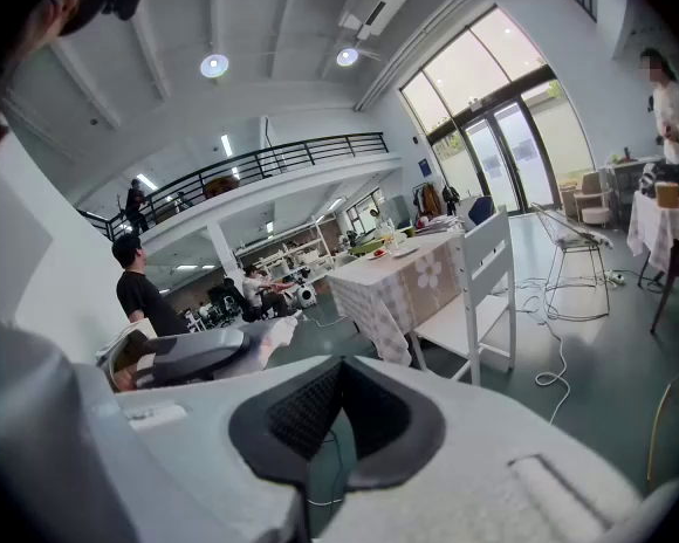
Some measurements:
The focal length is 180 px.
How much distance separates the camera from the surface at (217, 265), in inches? 202.4 in.
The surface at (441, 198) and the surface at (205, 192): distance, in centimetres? 570.7 cm.
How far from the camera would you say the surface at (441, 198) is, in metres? 3.983 m.
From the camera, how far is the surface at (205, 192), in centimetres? 322.4 cm.
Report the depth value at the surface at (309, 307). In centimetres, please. 338.7 cm.
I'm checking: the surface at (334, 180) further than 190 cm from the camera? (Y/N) Y.
